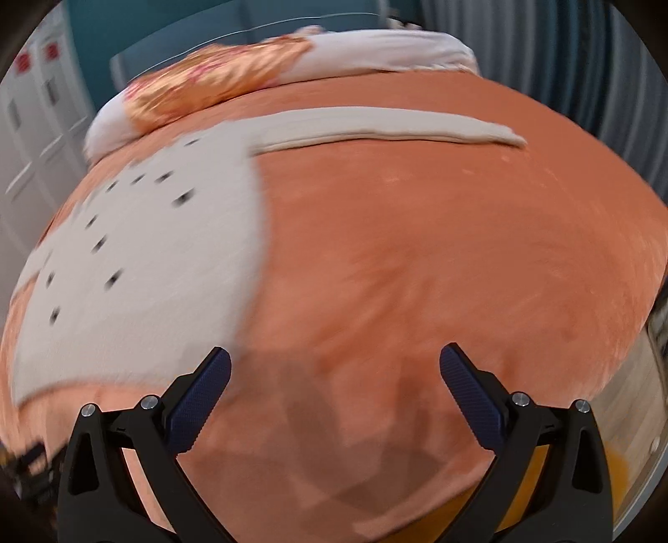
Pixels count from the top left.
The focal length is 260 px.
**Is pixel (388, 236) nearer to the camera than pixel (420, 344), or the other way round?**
Closer: pixel (420, 344)

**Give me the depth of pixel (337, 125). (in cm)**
Close to 32.2 cm.

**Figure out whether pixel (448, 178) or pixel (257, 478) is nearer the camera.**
Looks like pixel (257, 478).

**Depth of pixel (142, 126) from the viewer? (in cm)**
About 65.3 cm from the camera.

